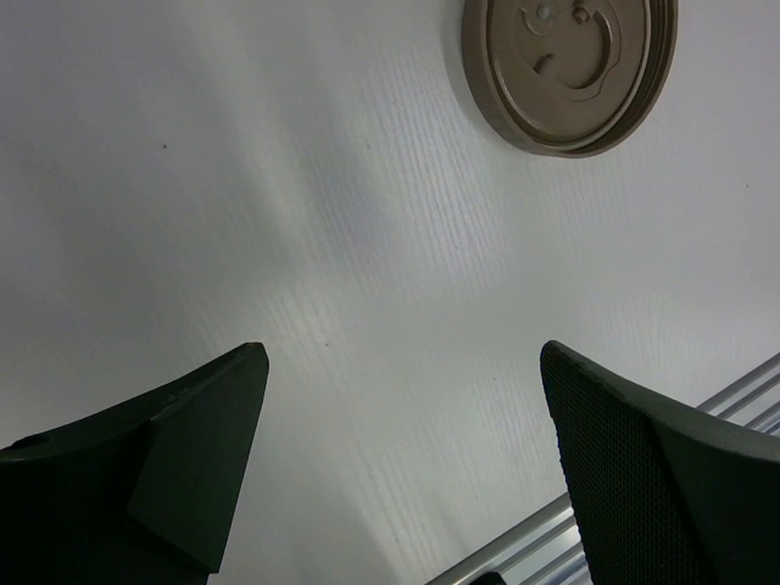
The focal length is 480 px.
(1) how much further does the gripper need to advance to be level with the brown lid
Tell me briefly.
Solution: 15.9 centimeters more.
